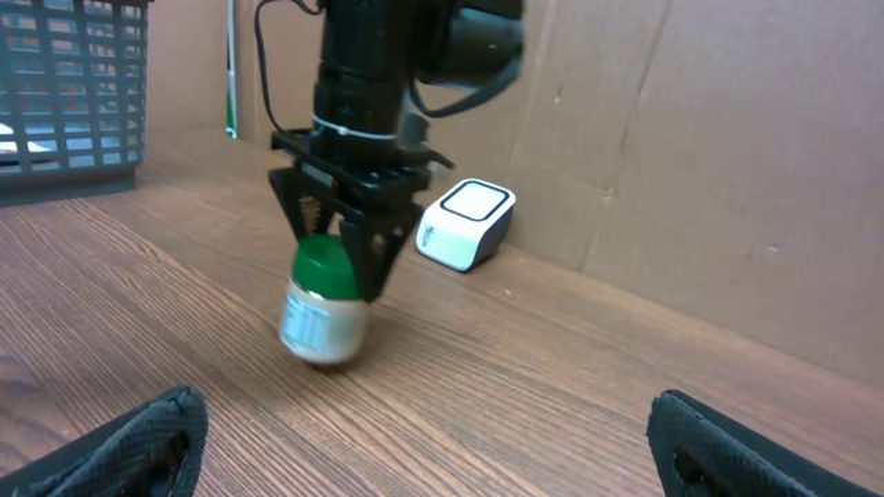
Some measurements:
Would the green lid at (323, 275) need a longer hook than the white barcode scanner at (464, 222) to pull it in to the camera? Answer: No
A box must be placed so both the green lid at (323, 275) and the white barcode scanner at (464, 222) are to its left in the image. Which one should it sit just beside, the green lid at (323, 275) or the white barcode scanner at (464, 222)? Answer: The white barcode scanner
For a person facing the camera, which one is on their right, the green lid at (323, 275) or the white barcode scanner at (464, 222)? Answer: The green lid
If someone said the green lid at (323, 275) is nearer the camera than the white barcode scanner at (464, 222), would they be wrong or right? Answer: Right
